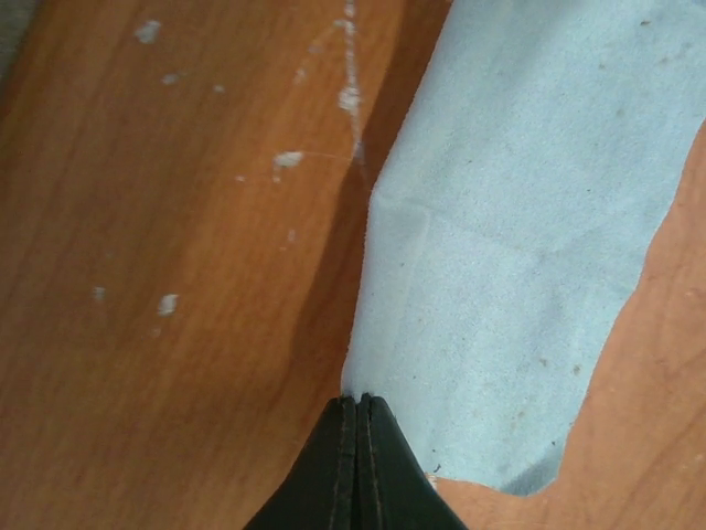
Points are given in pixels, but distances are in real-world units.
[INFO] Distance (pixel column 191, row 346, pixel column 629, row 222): 11.4 centimetres
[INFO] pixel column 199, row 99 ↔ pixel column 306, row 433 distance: 8.9 centimetres
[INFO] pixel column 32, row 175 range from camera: 10.9 centimetres
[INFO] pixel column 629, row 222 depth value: 10.5 centimetres
